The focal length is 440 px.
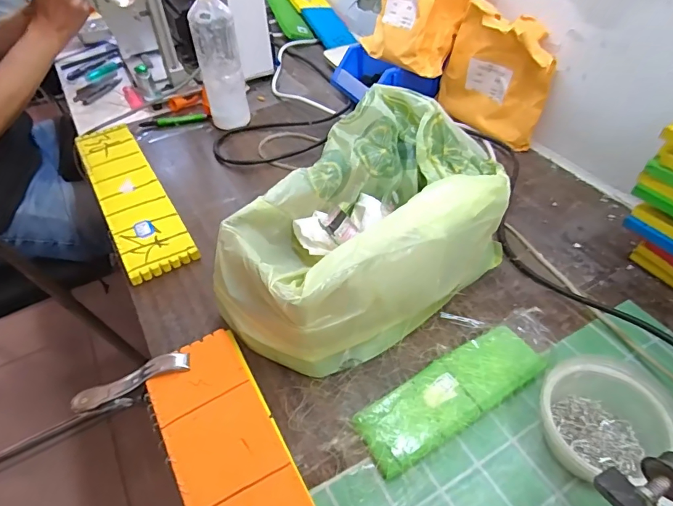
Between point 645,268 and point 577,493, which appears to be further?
point 645,268

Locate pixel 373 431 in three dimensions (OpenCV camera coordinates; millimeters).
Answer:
(31, 149, 364)

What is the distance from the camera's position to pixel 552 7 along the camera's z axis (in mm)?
558

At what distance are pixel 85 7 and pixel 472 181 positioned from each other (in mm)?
762

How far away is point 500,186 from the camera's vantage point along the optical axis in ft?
1.448

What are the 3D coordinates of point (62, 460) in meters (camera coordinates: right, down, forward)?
(-0.626, 0.474, 0.995)

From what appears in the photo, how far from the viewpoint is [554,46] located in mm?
565

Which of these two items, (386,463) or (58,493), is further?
(58,493)

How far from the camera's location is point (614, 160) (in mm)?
570

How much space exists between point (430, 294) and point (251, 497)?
23.2 cm

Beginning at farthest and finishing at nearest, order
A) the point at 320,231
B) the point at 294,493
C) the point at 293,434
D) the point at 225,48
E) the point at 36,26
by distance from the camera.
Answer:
the point at 36,26, the point at 225,48, the point at 320,231, the point at 293,434, the point at 294,493

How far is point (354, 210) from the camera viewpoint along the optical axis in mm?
500

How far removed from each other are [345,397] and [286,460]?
0.267 feet

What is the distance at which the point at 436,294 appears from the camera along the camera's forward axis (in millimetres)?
428

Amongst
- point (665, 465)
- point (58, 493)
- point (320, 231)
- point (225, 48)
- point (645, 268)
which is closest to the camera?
point (665, 465)

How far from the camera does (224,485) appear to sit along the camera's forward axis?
0.327 metres

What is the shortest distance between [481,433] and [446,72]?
54.2 centimetres

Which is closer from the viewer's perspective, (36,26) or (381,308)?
(381,308)

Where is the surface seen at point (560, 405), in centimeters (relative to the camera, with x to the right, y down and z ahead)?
(18.9, 12.8, 36.6)

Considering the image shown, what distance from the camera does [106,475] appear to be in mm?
968

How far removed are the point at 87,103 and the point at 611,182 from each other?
87.6cm

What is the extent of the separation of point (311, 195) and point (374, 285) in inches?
5.17

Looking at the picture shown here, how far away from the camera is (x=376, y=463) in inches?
13.91
